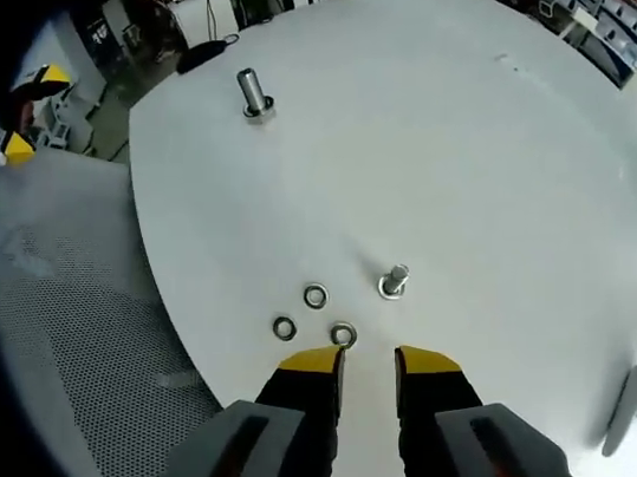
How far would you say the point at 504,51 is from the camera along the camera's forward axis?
0.892 feet

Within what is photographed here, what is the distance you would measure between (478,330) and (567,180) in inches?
8.77

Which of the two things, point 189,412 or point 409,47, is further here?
point 409,47

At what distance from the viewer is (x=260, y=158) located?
24.2cm

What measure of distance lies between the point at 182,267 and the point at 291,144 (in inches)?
6.41

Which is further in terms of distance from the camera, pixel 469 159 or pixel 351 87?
pixel 351 87

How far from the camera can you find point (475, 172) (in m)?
0.20

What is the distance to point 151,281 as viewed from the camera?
227mm

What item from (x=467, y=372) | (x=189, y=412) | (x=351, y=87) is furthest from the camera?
(x=351, y=87)

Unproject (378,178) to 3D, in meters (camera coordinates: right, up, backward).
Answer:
(0.053, 0.053, -0.213)

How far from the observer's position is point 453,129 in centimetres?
22.0

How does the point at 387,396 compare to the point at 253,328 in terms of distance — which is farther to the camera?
the point at 253,328

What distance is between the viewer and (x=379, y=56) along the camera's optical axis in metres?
0.28

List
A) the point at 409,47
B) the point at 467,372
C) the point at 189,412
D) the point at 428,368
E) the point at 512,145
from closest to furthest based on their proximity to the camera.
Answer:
the point at 428,368
the point at 467,372
the point at 189,412
the point at 512,145
the point at 409,47

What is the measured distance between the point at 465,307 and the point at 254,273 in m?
0.17

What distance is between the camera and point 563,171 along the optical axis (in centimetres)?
18.2

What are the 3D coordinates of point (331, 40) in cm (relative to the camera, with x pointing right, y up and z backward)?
(0.7, 32.4, -31.6)

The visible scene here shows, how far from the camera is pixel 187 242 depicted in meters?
0.23

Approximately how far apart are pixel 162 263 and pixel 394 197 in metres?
0.24

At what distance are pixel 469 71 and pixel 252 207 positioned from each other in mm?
349

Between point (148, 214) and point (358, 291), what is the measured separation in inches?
10.09

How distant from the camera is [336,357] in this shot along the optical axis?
94mm

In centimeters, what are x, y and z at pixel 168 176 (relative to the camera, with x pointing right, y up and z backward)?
(-18.9, 7.5, -26.4)
